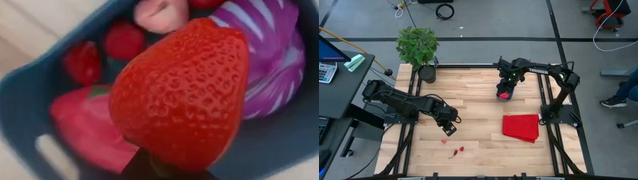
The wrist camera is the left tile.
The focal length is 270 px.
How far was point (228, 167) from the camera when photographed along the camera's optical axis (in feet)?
0.451

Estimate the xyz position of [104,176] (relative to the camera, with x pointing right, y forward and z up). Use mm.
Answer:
(-34, 161, -53)

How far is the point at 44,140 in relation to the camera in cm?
19.6

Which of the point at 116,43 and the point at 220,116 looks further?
the point at 116,43

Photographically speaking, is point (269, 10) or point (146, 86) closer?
point (146, 86)

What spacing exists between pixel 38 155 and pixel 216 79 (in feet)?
0.350

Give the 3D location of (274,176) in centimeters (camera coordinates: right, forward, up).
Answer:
(7.9, 19.0, -6.0)

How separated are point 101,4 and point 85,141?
0.270 ft

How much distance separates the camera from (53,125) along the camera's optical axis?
0.151 metres

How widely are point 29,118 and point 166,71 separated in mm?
96

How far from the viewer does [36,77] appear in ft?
0.461

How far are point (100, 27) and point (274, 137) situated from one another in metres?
0.107

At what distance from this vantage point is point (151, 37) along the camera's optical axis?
154 mm

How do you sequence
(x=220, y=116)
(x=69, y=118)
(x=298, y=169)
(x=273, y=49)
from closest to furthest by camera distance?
(x=220, y=116) → (x=273, y=49) → (x=69, y=118) → (x=298, y=169)

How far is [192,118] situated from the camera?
0.076 meters

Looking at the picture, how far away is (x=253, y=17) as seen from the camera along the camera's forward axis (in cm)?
12.3

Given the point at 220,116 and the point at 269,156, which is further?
the point at 269,156

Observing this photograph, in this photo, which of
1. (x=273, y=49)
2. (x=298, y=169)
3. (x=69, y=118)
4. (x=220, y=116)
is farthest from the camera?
(x=298, y=169)

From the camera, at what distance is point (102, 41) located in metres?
0.156

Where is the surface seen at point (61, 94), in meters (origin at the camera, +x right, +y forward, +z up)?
(-0.061, 0.163, -0.003)

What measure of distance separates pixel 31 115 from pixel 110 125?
4.6cm

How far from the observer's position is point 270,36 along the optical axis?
0.120 metres
